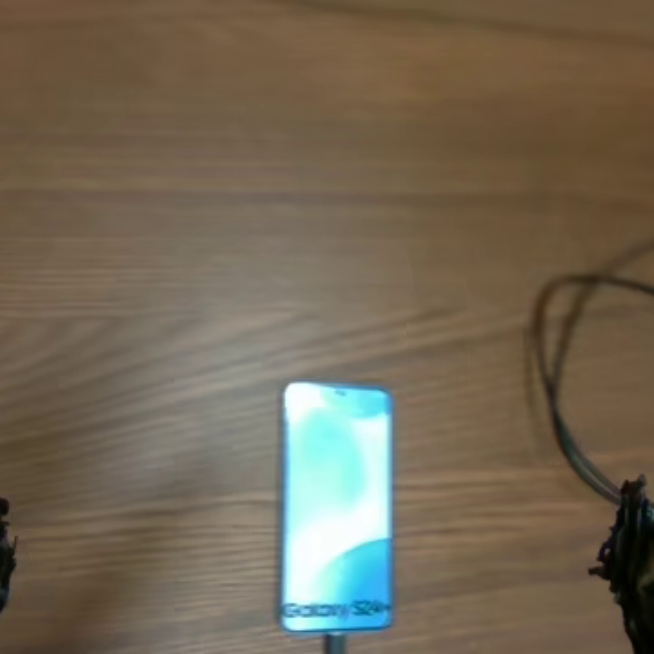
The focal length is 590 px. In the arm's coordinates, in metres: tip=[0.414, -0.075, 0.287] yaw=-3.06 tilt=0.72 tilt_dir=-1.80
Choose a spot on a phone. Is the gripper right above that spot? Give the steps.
Phone: pixel (336, 415)
Where the gripper would land: (166, 479)
Error right in the image ≈ 0.111 m
Error up in the image ≈ 0.043 m
Image right, in the arm's axes = (cos(yaw), sin(yaw)) = (cos(-3.06), sin(-3.06)) = (-0.997, -0.082)
Image up, in the arm's axes = (-sin(yaw), cos(yaw)) = (0.082, -0.997)
Move = error right · image right + error up · image up = 0.111 · (-0.997, -0.082) + 0.043 · (0.082, -0.997) = (-0.107, -0.052) m
New position = tip + move = (0.414, -0.075) + (-0.107, -0.052) = (0.307, -0.127) m
Distance to move = √((-0.107)² + (-0.052)²) = 0.119 m
Lined up (within 0.02 m)? 0.119 ≥ 0.02, so no
